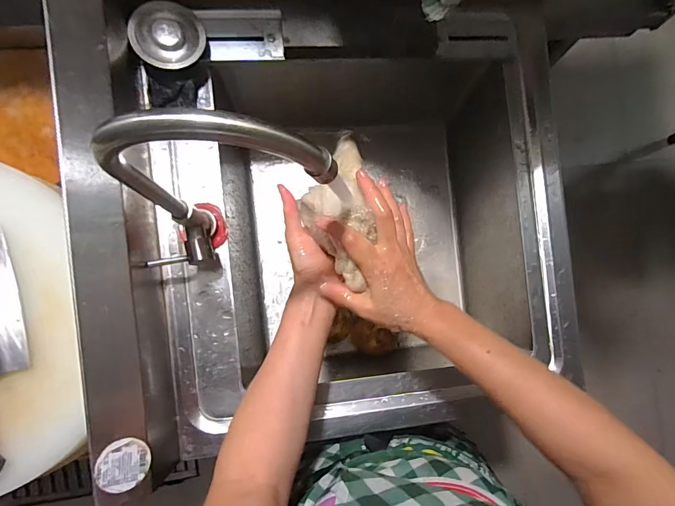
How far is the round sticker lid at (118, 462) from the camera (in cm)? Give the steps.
Edge pixels: (93, 468), (150, 467)
True size ≈ 5.5 cm
Size in pixels = √((150 − 93)² + (468 − 467)²) = 57 px
Focal length ≈ 390 px
Depth = focal length × true size / size in pixels = 390 × 5.5 / 57 = 37.6 cm
